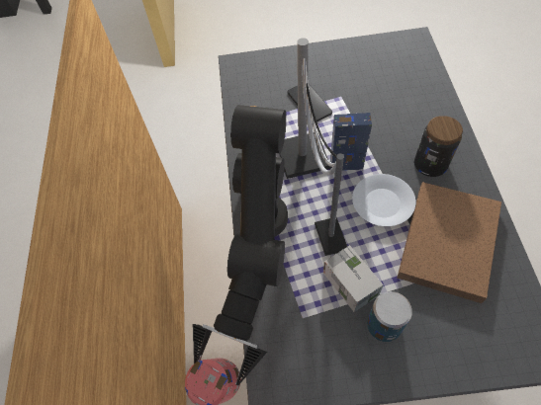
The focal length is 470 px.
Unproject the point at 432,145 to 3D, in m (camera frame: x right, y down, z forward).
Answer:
(0.377, -0.132, 1.107)

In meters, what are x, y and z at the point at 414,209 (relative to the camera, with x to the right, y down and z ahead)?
(0.345, 0.018, 1.130)

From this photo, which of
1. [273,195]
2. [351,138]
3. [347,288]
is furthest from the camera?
[351,138]

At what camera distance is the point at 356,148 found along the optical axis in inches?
45.31

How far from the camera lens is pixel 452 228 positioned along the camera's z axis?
108.5 centimetres

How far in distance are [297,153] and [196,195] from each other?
3.688 ft

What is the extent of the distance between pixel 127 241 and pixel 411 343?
79.6 centimetres

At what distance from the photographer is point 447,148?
43.26 inches

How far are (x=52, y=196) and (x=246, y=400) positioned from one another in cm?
122.2

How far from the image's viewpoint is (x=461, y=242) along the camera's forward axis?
1.065m

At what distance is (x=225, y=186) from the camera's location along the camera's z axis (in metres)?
2.298

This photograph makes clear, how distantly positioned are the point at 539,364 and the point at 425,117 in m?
0.673

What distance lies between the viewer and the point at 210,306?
1.977 metres

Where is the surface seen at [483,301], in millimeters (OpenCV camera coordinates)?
(456, 214, 1014)

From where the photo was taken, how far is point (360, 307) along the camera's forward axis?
3.374 feet

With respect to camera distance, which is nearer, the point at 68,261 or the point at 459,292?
the point at 68,261

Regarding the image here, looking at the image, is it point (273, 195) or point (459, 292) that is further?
point (459, 292)

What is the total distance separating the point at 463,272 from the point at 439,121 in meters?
0.354

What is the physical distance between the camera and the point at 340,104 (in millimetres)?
1349

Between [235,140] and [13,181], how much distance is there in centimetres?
194.8

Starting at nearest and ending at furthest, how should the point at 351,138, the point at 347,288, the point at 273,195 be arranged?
1. the point at 273,195
2. the point at 347,288
3. the point at 351,138

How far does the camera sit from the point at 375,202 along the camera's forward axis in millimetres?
1168
